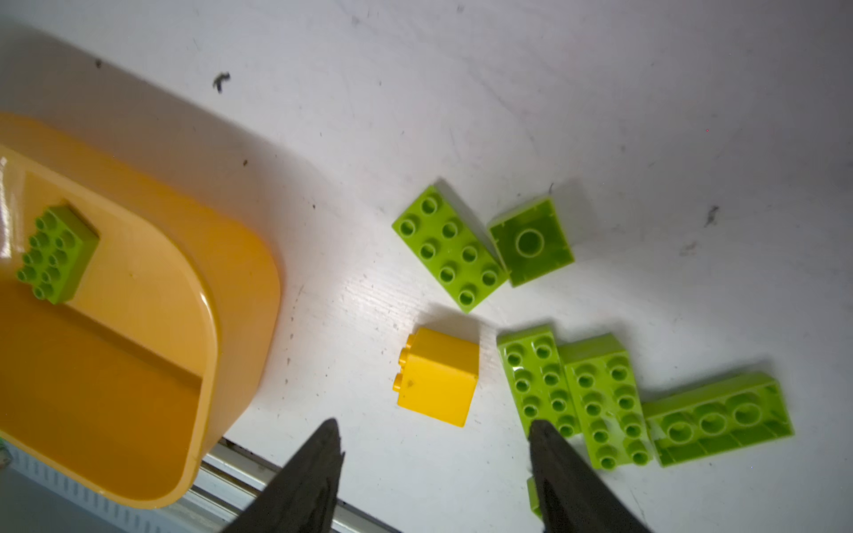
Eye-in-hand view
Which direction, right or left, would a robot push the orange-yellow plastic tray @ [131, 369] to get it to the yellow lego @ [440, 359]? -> right
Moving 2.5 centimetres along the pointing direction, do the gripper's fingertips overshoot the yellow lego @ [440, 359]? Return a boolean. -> false
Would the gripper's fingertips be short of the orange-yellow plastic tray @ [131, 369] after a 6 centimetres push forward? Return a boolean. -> true
